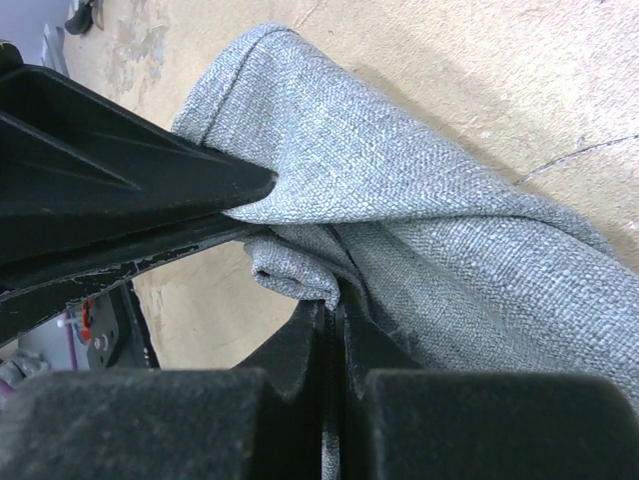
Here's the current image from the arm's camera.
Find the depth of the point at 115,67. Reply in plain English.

Roughly 35.1 cm from the viewpoint.

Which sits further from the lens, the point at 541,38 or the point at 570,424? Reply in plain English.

It would be the point at 541,38.

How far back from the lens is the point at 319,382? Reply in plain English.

It's about 6.8 cm away.

